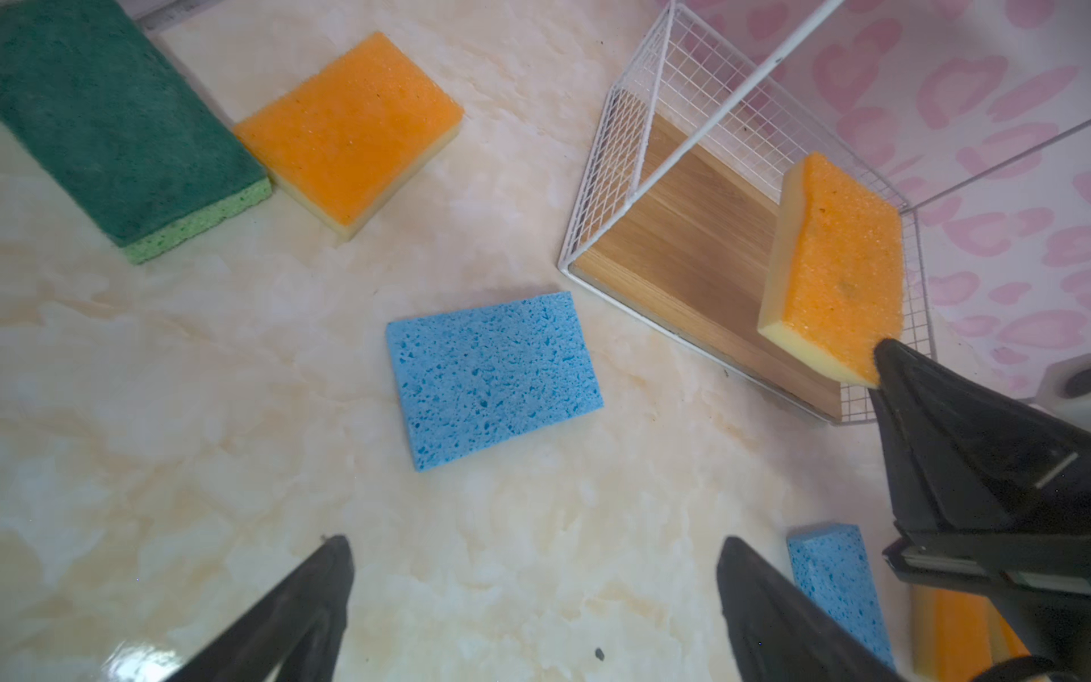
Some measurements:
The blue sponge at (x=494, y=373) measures 7.3 cm across.
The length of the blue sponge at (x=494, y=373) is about 11.9 cm.
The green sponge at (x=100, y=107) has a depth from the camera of 17.6 cm.
